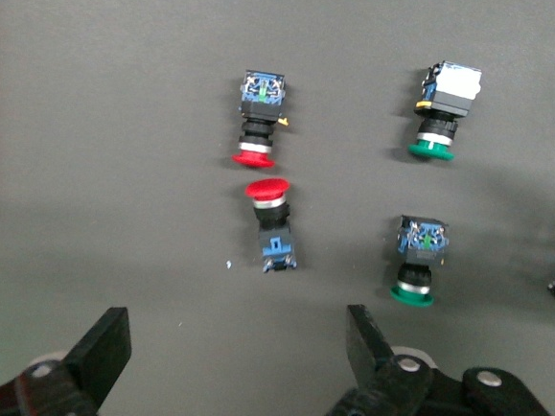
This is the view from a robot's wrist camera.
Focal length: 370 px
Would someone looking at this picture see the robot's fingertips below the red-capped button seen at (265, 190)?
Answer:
Yes.
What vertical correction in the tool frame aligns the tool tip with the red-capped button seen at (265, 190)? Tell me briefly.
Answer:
Roughly 4.9 centimetres up.
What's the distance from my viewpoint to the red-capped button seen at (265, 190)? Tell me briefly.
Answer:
30.9 centimetres.
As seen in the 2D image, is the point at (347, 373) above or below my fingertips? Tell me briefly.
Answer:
The point at (347, 373) appears below the fingertips in the 2D image.
